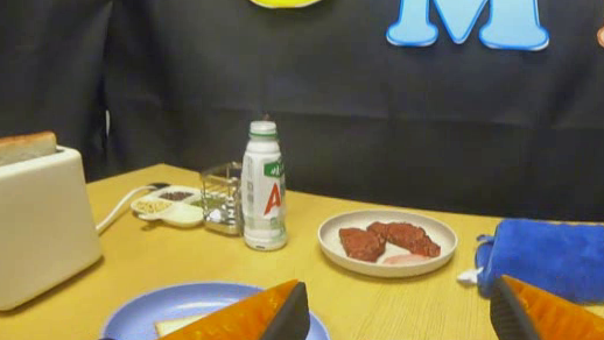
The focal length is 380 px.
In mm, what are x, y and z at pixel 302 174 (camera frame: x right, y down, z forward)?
(0, 9, 704)

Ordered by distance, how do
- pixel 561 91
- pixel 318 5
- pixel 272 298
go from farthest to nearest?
1. pixel 318 5
2. pixel 561 91
3. pixel 272 298

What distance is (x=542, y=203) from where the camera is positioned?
545 mm

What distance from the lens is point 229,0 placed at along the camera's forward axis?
0.681 meters

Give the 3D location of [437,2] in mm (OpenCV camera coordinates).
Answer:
(210, -314, 538)

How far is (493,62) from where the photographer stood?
1.729 ft

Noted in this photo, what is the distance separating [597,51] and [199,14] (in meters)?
0.747

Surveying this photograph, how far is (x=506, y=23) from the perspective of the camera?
50.1 centimetres

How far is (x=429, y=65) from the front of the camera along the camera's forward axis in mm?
572

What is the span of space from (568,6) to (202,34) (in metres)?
0.683

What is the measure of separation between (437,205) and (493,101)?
0.224 m

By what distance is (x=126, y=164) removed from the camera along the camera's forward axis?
919 millimetres

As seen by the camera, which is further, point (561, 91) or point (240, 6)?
point (240, 6)

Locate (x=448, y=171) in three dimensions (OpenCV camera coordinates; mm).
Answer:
(240, 6, 600)

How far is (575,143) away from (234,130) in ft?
2.018

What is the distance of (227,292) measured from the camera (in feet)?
1.160

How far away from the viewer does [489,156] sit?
56.7cm

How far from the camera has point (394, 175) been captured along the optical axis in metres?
0.638

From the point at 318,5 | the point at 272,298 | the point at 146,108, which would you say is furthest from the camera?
the point at 146,108

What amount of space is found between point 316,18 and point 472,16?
273 millimetres

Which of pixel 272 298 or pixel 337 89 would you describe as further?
pixel 337 89

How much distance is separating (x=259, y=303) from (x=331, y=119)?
0.561m
